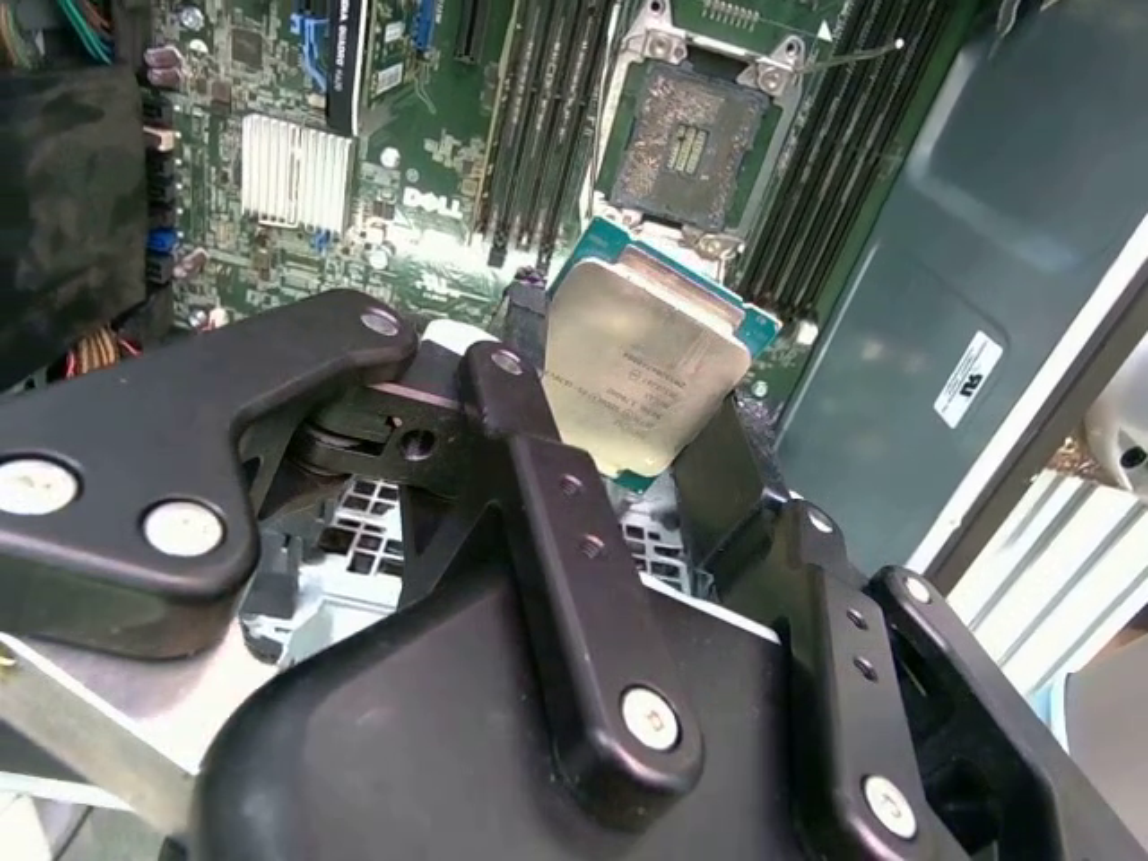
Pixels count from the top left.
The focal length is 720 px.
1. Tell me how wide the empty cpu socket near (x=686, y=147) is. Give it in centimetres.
Close to 4.8 centimetres.
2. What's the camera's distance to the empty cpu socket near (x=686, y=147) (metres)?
The empty cpu socket near (x=686, y=147) sits about 0.297 metres away.
